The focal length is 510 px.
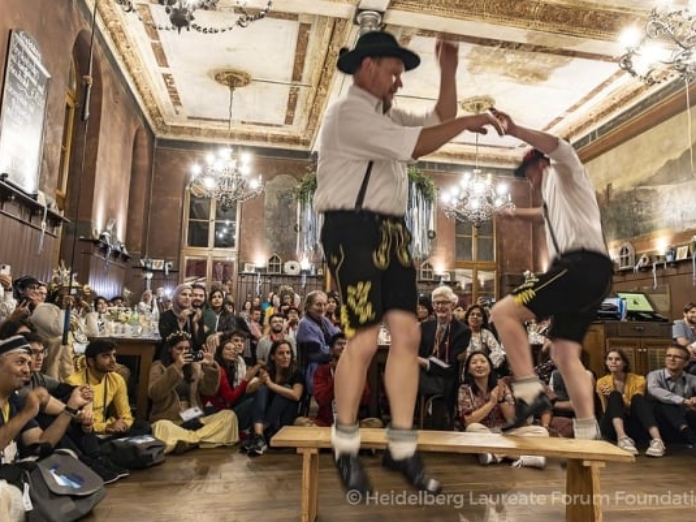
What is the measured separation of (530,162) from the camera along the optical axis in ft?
7.77

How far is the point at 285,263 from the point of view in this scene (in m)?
11.7

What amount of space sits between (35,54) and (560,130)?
9.61 m

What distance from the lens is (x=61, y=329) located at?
13.0 ft

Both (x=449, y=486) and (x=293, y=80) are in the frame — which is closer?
(x=449, y=486)

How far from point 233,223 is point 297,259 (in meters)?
1.69

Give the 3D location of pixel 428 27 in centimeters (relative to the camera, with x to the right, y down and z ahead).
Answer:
(111, -319, 701)

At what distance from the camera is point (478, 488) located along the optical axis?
9.90 feet

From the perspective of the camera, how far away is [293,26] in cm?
761

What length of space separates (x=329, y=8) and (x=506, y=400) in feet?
17.0

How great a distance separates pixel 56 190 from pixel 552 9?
7013 mm

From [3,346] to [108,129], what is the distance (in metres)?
6.83

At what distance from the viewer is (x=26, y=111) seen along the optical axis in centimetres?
524

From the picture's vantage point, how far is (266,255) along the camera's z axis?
38.5 ft

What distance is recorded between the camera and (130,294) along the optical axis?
9927 millimetres

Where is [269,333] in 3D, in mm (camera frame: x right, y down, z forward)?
(-809, 756, 5336)

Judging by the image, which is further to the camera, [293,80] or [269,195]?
[269,195]

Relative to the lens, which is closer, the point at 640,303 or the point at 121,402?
the point at 121,402

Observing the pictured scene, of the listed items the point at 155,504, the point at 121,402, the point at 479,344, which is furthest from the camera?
the point at 479,344

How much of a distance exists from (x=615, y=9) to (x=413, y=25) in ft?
8.65

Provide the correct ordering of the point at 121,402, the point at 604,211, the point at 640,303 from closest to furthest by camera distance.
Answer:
the point at 121,402 → the point at 640,303 → the point at 604,211

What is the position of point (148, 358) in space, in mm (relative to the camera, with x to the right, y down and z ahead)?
(-1671, 819, 4333)

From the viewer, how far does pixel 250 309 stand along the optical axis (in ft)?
30.4
